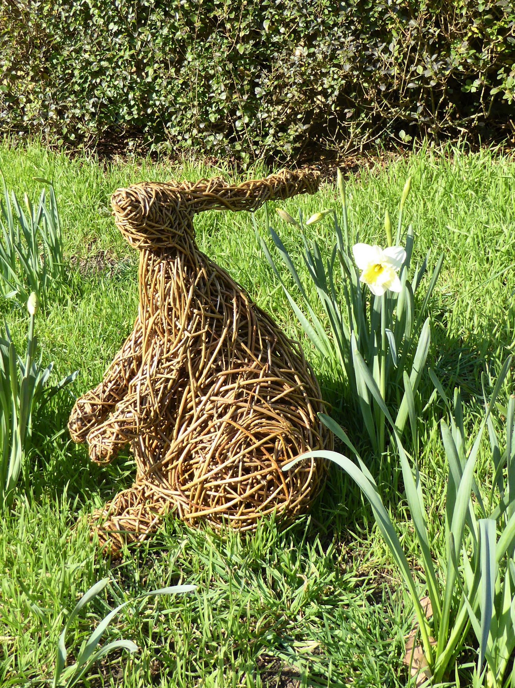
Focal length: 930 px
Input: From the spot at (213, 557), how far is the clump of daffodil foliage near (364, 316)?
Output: From the spot at (213, 557) to the clump of daffodil foliage near (364, 316) it is 0.5 m.
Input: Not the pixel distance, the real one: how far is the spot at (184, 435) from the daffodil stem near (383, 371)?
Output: The distance separating the spot at (184, 435) and the daffodil stem near (383, 371) is roughly 0.3 m.
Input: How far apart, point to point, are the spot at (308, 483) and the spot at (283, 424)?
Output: As the crow flies, the spot at (308, 483) to the spot at (283, 424) is 0.1 m.
